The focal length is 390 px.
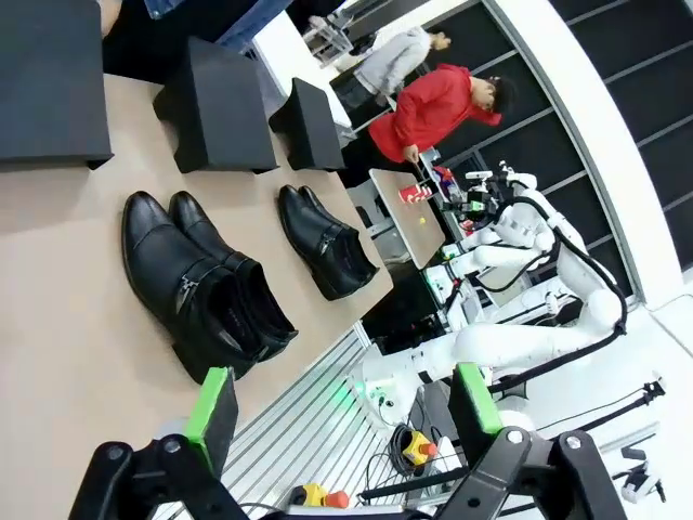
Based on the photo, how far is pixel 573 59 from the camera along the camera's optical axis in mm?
3458

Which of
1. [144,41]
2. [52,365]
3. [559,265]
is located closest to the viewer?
[52,365]

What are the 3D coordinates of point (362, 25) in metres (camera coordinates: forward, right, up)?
(4.117, 0.198, 2.895)

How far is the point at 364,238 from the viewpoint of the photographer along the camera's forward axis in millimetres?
1199

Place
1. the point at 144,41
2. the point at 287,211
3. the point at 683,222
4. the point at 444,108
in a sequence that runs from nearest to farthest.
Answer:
the point at 144,41 → the point at 287,211 → the point at 444,108 → the point at 683,222

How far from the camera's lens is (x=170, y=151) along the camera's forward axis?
0.597m

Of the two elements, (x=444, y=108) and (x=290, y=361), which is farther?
(x=444, y=108)

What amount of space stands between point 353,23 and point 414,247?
3442 mm

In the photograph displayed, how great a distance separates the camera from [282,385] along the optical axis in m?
0.596

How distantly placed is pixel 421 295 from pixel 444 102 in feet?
3.598

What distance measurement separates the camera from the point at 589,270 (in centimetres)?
88.5

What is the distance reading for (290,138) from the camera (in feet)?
3.155

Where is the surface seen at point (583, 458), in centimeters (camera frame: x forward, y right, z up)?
(8.1, 6.2, -5.1)

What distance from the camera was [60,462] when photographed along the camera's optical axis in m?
0.267

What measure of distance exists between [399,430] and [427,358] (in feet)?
0.849

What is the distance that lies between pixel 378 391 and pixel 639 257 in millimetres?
4199

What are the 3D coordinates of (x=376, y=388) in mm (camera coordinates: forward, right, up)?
(1039, 84, -334)

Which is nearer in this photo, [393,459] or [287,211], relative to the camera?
[287,211]

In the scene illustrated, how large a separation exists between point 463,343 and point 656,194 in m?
4.259

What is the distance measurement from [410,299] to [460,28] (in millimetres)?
3759

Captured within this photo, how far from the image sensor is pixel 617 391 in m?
2.923

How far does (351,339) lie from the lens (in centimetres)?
113.1

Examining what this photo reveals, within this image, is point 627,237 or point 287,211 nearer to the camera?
point 287,211
